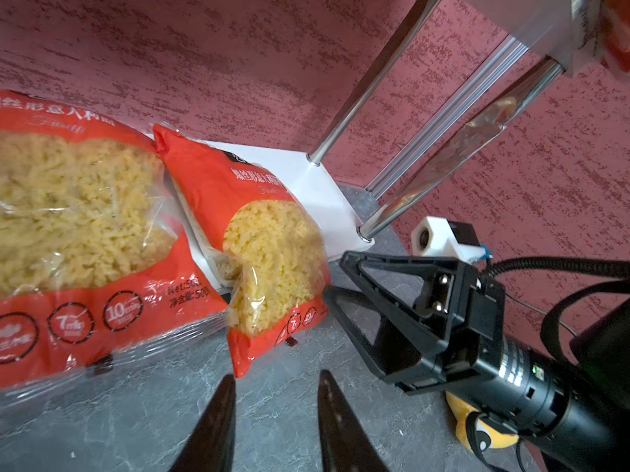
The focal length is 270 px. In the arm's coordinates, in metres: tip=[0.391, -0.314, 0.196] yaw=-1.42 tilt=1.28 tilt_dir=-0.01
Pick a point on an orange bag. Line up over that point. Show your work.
Orange bag: pixel (252, 223)
Where the gripper would land: (161, 456)
Offset right in the image: about 0.013 m
Offset up in the image: about 0.144 m
Image right, in the arm's axes = (cos(yaw), sin(yaw)) = (cos(-1.42), sin(-1.42)) = (0.150, -0.989)
Image up, in the arm's axes = (-sin(yaw), cos(yaw)) = (0.989, 0.150)
Move = offset right * image right + offset up * image up = 0.013 * (0.150, -0.989) + 0.144 * (0.989, 0.150) = (0.144, 0.009) m
New position = tip + move = (0.391, -0.314) + (0.144, 0.009) = (0.535, -0.305) m
Length of the move = sqrt(0.144^2 + 0.009^2) = 0.144 m
Lined up to begin with (within 0.02 m)? 0.144 >= 0.02, so no
